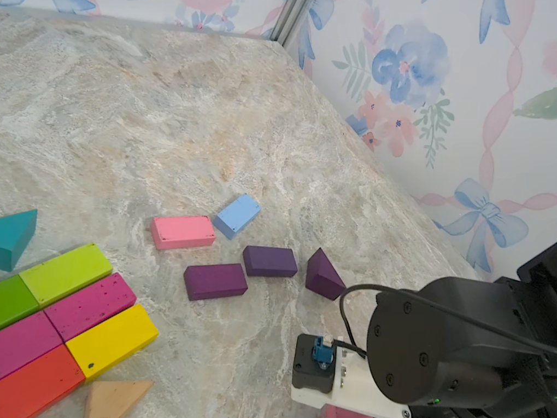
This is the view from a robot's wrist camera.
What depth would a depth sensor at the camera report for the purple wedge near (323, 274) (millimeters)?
approximately 422 mm

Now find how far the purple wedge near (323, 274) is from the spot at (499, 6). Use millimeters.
approximately 524 mm

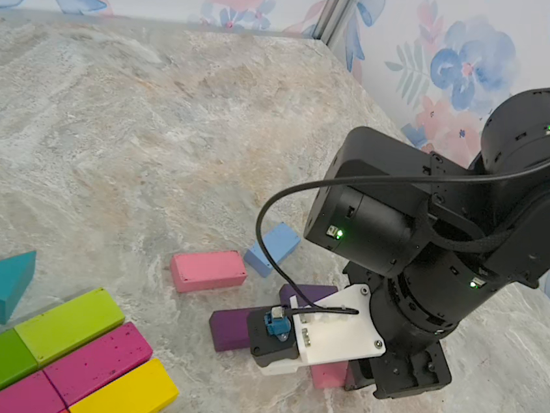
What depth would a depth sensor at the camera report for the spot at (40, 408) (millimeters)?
approximately 288 mm

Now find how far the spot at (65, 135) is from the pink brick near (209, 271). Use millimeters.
approximately 186 mm

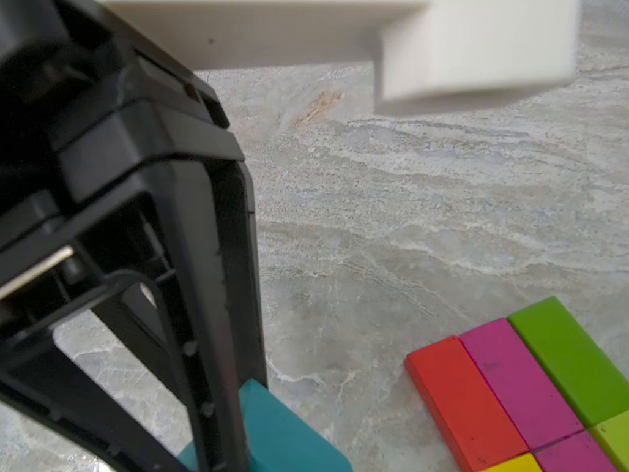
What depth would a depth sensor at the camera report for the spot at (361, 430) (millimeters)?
approximately 222 mm

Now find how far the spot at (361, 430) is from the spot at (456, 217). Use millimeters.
approximately 153 mm

